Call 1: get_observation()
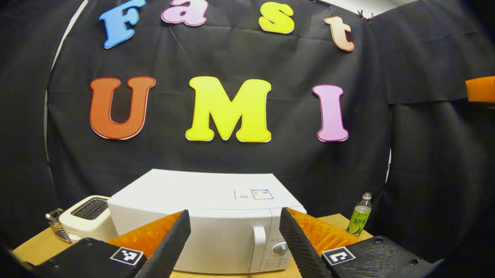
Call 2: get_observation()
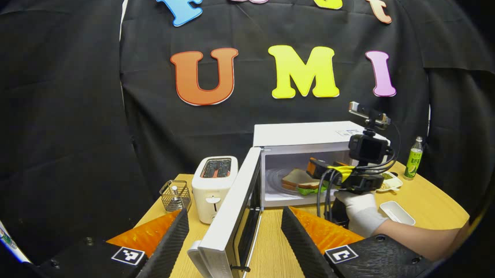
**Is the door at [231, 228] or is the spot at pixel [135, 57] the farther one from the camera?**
the spot at pixel [135, 57]

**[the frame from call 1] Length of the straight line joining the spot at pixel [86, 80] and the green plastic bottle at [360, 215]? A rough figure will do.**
1.16 m

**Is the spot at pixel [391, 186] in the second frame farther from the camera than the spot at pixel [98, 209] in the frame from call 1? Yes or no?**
yes

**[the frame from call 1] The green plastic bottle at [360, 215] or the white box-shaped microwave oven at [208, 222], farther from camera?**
the green plastic bottle

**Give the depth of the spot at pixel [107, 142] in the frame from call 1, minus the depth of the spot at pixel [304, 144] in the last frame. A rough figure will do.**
0.14 m

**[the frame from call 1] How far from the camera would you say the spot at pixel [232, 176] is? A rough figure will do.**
0.50 m

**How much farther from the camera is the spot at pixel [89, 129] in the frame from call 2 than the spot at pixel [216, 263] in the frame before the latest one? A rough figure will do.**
0.25 m

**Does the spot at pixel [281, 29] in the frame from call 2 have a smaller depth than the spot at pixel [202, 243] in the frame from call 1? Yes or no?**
no

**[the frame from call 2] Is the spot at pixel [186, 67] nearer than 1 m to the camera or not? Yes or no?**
yes

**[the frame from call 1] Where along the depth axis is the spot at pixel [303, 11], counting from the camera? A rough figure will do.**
0.75 m

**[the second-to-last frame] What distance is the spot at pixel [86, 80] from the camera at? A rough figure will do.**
0.53 m

